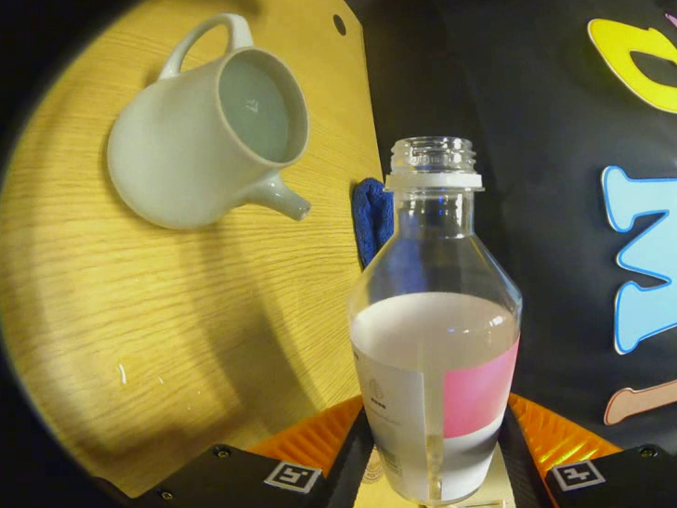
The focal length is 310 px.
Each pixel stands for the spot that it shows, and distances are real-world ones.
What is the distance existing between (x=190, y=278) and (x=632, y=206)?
1.845 ft

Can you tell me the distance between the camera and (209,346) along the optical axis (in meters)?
0.147

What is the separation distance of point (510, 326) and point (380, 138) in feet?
1.573

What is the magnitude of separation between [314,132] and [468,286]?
0.288 metres

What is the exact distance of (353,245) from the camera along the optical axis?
348 millimetres

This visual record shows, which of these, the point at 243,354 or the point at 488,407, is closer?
the point at 488,407

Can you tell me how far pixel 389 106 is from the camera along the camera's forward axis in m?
0.460

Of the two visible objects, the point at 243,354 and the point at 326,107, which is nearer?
the point at 243,354

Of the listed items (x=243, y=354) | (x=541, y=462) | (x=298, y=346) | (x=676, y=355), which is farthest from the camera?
(x=676, y=355)

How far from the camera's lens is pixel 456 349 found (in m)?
0.069

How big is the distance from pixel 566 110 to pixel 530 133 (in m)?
0.087

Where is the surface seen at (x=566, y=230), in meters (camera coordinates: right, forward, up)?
(0.337, 0.347, 0.046)

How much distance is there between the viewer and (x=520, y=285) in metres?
0.393

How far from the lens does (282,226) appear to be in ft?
0.774

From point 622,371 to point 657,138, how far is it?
523 mm

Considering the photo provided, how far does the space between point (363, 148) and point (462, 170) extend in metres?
0.393

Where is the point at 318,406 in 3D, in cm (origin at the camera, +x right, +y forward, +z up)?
(-2.6, 21.0, -13.6)

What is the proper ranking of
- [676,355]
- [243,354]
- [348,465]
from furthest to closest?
1. [676,355]
2. [243,354]
3. [348,465]

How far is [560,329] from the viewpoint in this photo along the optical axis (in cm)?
37.1

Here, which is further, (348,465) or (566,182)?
(566,182)

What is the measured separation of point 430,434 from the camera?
0.251 ft

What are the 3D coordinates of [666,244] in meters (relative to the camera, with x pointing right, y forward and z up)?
(0.539, 0.263, 0.031)

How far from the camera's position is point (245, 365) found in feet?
0.541
